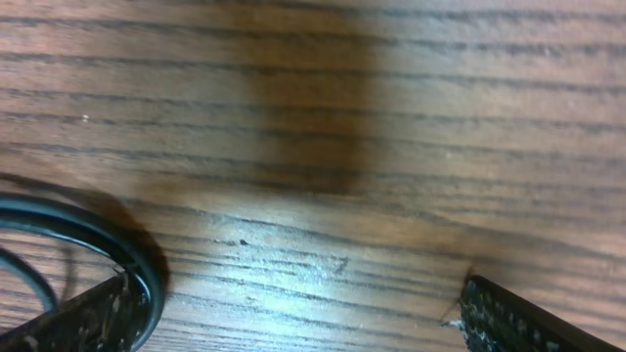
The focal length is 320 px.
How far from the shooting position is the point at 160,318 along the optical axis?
10.2cm

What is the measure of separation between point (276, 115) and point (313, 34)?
0.82 inches

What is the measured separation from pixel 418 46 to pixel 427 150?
0.084ft

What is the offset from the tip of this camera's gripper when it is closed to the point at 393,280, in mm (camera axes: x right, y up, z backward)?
(26, 3, -2)

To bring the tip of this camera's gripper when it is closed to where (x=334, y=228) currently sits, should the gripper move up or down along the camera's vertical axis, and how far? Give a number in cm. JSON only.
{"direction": "up", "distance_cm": 2.0}

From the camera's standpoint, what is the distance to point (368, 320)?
4.03 inches

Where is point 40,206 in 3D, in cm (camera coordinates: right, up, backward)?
(-7.5, -0.9, -8.7)

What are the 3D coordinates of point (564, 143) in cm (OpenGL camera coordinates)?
(6.6, 0.8, -8.1)

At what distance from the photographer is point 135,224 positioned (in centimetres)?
9.0

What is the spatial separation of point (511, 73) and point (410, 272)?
0.197 ft

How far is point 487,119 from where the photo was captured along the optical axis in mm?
79

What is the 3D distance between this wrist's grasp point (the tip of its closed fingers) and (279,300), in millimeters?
12

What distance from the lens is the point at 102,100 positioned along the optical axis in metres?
0.078

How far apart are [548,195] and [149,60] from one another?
109 mm

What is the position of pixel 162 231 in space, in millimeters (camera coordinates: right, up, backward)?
(-42, -16, -91)

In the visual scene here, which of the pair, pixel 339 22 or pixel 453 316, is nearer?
pixel 339 22

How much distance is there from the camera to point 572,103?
78mm

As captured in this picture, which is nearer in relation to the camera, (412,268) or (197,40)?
(197,40)

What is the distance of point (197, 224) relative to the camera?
0.090 meters

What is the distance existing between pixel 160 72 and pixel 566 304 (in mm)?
137

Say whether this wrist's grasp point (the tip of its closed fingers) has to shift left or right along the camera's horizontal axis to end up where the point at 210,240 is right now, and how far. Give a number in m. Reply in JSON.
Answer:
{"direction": "left", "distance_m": 0.029}

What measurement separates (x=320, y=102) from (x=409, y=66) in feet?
0.074

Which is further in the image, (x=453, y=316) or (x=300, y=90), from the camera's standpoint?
(x=453, y=316)

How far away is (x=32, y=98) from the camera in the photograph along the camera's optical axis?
7.8cm

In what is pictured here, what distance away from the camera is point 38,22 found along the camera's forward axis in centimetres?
7.2
